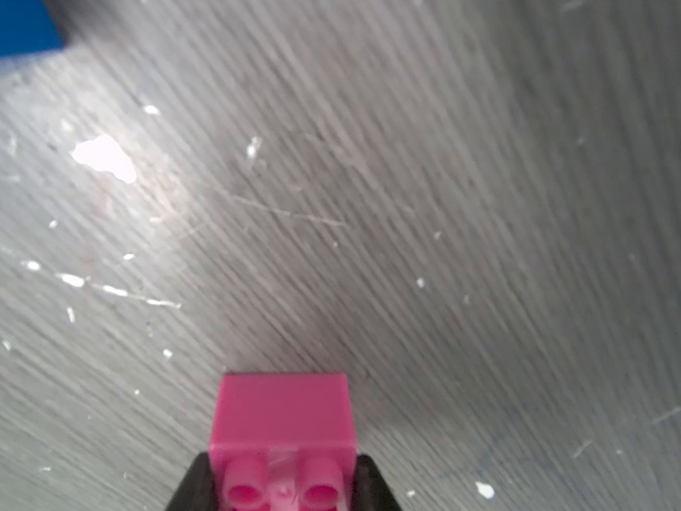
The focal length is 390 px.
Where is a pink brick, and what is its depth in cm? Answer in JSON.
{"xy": [281, 432], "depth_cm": 8.3}
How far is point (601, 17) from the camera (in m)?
0.06
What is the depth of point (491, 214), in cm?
7.7
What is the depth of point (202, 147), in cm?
7.1
